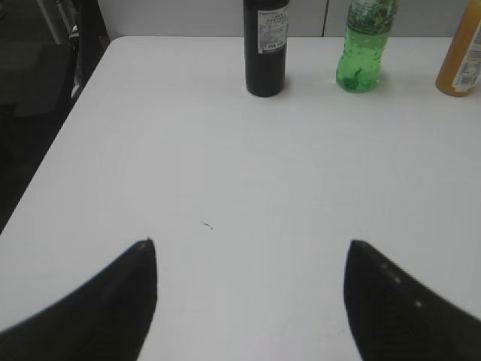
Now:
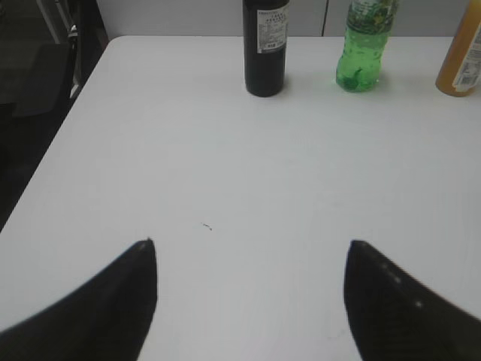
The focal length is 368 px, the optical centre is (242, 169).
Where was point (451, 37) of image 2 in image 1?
[450, 37]
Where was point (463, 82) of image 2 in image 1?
[462, 82]
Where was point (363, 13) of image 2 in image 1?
[363, 13]
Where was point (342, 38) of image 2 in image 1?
[342, 39]
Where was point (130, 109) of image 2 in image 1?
[131, 109]
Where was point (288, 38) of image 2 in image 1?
[289, 39]
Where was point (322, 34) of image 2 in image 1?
[322, 35]
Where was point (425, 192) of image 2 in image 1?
[425, 192]
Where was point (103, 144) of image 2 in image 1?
[104, 144]
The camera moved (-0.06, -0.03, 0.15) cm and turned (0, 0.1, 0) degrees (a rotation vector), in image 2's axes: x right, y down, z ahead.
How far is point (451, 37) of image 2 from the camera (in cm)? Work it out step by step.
Same point in image 1: (450, 37)
Lens distortion: small
With the camera's turn undone = (450, 37) rotated by (0, -0.1, 0) degrees = (449, 37)
Parallax in x = 449 - 451 = -2 px, too small to triangulate
Depth by eye ≈ 64.1 cm
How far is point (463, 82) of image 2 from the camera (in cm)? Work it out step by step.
Same point in image 1: (462, 82)
Lens distortion: small
With the camera's turn undone = (462, 82) rotated by (0, -0.1, 0) degrees = (461, 82)
Parallax in x = 461 - 463 = -2 px, too small to triangulate
Depth by eye ≈ 50.4 cm
